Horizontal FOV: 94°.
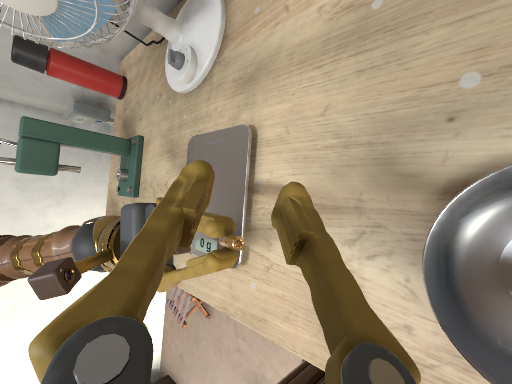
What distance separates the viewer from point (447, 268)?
0.600ft

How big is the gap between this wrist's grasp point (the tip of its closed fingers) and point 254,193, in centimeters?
22.4

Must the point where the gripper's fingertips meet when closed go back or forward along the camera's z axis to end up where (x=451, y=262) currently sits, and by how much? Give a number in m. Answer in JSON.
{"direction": "forward", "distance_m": 0.048}

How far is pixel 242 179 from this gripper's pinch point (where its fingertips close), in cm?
21.9

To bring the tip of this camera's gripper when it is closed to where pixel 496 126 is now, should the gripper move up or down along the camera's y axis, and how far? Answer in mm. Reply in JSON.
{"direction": "up", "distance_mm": 53}

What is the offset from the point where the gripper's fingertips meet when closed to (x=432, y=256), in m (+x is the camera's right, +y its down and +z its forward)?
(0.135, 0.045, 0.037)

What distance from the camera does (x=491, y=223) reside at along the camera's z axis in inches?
6.95

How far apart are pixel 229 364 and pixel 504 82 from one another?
1780 millimetres

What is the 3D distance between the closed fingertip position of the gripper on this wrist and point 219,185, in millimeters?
259

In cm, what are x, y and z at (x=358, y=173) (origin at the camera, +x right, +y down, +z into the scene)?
(11.1, -2.0, 25.8)

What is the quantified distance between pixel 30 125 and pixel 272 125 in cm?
54.0

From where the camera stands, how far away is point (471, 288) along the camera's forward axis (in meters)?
0.180

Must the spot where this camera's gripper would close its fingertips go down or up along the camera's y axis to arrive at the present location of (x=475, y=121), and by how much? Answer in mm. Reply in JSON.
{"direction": "up", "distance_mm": 60}

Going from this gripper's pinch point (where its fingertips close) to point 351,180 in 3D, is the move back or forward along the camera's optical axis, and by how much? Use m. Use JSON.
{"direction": "forward", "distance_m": 0.127}

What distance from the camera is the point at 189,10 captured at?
18.68 inches

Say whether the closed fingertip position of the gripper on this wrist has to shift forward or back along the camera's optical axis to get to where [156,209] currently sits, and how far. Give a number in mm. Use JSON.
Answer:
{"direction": "back", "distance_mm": 45}

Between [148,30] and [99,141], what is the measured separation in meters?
0.355

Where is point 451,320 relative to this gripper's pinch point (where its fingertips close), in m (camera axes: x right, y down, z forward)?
(0.142, 0.087, 0.029)

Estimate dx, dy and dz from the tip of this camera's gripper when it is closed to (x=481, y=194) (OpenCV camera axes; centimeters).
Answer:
(16.2, 0.0, 2.9)

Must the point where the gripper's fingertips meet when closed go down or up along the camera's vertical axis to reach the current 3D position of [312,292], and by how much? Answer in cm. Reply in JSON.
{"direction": "down", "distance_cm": 3.9}
